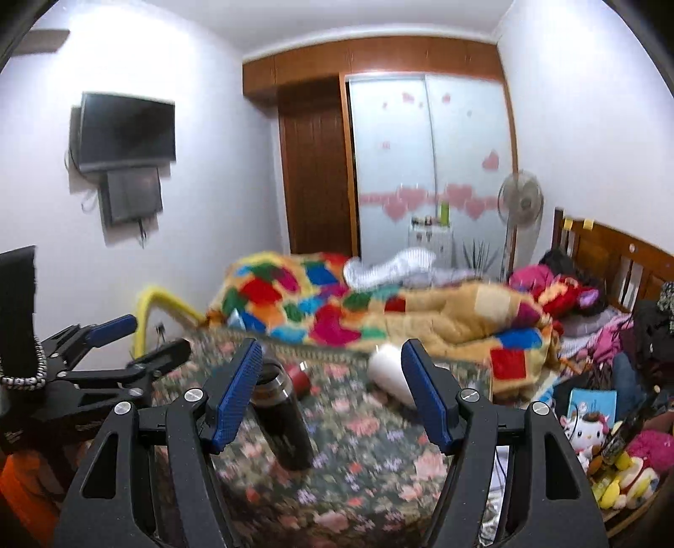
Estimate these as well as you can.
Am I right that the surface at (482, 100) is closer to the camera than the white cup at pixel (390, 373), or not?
no
